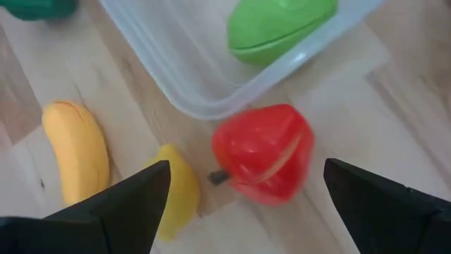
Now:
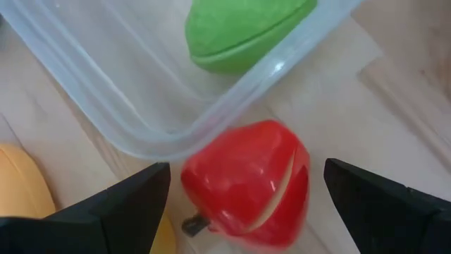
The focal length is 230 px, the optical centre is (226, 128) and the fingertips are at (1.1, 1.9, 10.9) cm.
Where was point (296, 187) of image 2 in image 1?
[298, 155]
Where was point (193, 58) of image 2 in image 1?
[230, 50]
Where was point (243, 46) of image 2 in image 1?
[270, 44]
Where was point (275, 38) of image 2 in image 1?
[296, 40]
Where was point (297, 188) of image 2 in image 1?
[299, 155]
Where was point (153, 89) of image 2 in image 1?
[194, 72]
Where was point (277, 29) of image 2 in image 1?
[298, 34]
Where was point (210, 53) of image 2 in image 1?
[244, 47]
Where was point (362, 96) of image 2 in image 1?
[367, 94]
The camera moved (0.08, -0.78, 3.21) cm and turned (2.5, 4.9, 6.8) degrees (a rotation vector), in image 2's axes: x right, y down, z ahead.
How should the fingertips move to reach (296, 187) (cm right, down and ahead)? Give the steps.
In image 1: (298, 155)
Lens distortion: small
With the camera's turn undone = (298, 155) rotated by (-2.5, -4.9, -6.8) degrees = (280, 157)
Shift in y = 157 - 187 = -30 px
Pixels from centre = 157 - 128 = 29 px
Depth = (focal length * move down - pixels from centre * move ahead) / shift = (230 * (-0.78) - 29 * 3.21) / (-30) = (-179.4 - 93.09) / (-30) = -272.49 / (-30) = 9.1 cm
Right of the camera = (x - centre x) * depth / focal length = (296 - 226) * 9.1 / 230 = 2.8 cm
Down from the camera = (y - centre y) * depth / focal length = (187 - 128) * 9.1 / 230 = 2.3 cm
From the fingertips = (right, down, depth) - fingertips = (2.8, 2.3, 9.1) - (1.1, 1.9, 10.9) = (1.7, 0.4, -1.8) cm
Between the fingers? yes
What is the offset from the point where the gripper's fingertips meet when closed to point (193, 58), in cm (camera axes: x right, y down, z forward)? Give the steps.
In image 1: (230, 50)
Lens distortion: small
With the camera's turn undone = (230, 50) rotated by (-2.5, -4.9, -6.8) degrees = (202, 62)
Shift in x = 202 - 193 = 9 px, too small to triangulate
Depth by eye ≈ 11.0 cm
Right of the camera = (x - centre x) * depth / focal length = (193 - 226) * 11.0 / 230 = -1.6 cm
Down from the camera = (y - centre y) * depth / focal length = (58 - 128) * 11.0 / 230 = -3.3 cm
From the fingertips = (right, down, depth) - fingertips = (-1.6, -3.3, 11.0) - (1.1, 1.9, 10.9) = (-2.7, -5.2, 0.1) cm
Between the fingers? no
